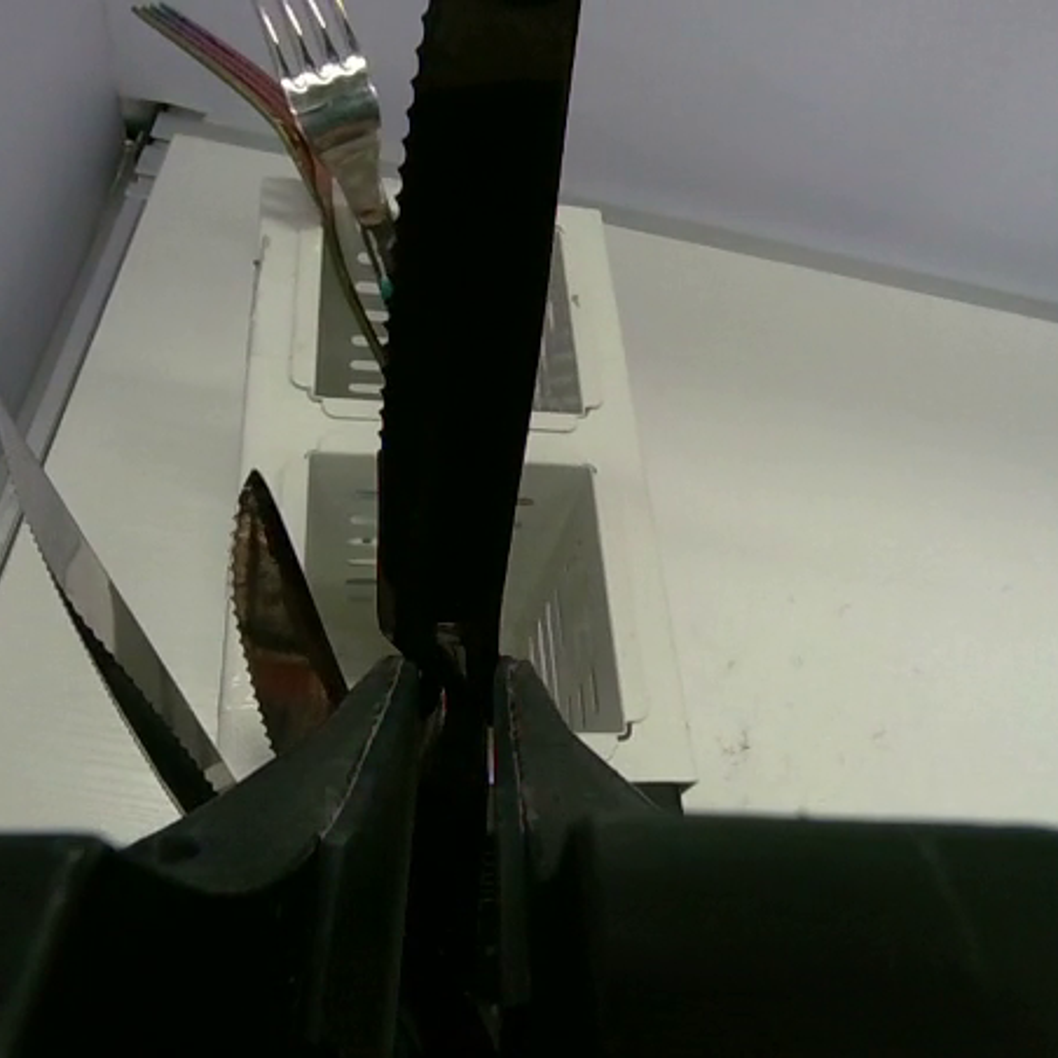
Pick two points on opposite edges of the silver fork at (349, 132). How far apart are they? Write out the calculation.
Physical span ≈ 2.1 cm
Opposite edges: (312, 146), (380, 121)
Span in pixels = √((380 − 312)² + (146 − 121)²) = 72 px
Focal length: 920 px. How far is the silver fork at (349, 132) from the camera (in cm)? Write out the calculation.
Distance = focal length × physical span / span in pixels = 920 × 2.1 / 72 = 26.8 cm
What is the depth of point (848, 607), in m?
0.40
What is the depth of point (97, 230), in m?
0.46
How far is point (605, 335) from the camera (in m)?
0.27
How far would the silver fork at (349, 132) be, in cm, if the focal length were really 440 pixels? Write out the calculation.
Distance = focal length × physical span / span in pixels = 440 × 2.1 / 72 = 12.8 cm
